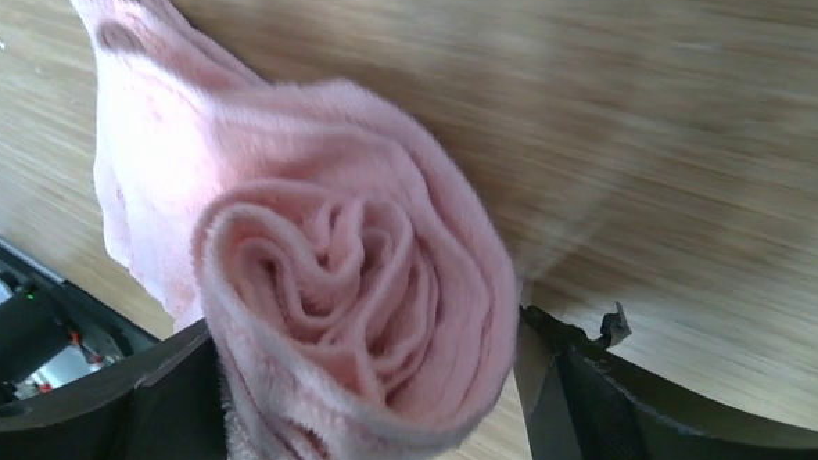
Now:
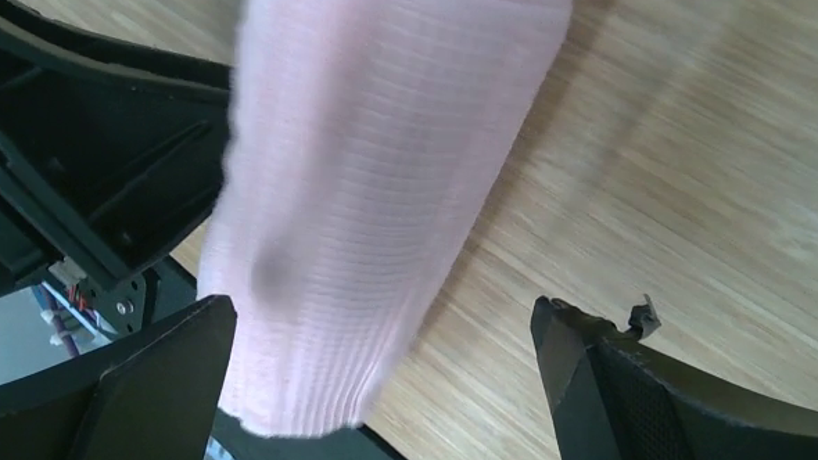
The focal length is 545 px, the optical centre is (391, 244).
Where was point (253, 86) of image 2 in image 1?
moved
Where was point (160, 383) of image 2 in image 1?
on the gripper
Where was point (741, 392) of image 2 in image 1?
on the gripper
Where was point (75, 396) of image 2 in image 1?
on the gripper
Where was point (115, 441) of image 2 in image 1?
on the gripper
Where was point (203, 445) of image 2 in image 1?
on the gripper
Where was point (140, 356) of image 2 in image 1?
on the gripper
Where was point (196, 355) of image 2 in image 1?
on the gripper
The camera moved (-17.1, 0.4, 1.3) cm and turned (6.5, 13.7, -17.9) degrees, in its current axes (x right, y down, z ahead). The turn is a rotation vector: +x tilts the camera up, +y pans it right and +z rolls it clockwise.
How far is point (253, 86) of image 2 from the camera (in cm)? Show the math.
Match in image 1: it moved, so can't triangulate
Depth by eye ≈ 14.1 cm
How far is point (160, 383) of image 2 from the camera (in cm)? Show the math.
Match in image 1: it moves with the camera, so can't triangulate
Depth by eye ≈ 10.5 cm
